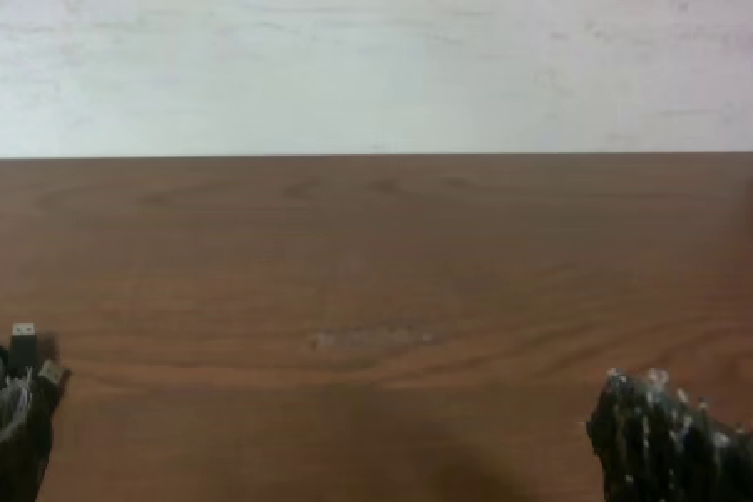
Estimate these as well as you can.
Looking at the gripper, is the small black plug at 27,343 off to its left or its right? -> left
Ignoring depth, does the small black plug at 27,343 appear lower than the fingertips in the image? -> no
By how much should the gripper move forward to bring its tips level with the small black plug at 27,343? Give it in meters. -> 0.195 meters
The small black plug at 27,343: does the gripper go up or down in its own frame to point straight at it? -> down
